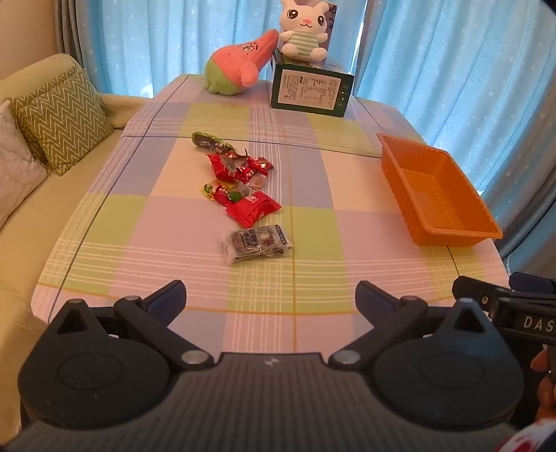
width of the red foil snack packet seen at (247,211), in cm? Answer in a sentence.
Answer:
The physical width of the red foil snack packet seen at (247,211) comes out to 4 centimeters.
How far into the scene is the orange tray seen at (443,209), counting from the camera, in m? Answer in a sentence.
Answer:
Seen from the camera, the orange tray seen at (443,209) lies at a depth of 0.47 meters.
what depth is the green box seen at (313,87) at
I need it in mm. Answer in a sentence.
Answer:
The green box seen at (313,87) appears at a camera distance of 596 millimeters.
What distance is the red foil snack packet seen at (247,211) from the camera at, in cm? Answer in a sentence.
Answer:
The red foil snack packet seen at (247,211) sits 36 centimeters from the camera.
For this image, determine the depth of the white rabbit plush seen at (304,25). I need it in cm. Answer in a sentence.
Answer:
Seen from the camera, the white rabbit plush seen at (304,25) lies at a depth of 51 centimeters.
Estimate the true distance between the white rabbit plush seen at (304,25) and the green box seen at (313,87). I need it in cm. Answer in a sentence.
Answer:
The Euclidean distance from the white rabbit plush seen at (304,25) to the green box seen at (313,87) measures 17 centimeters.
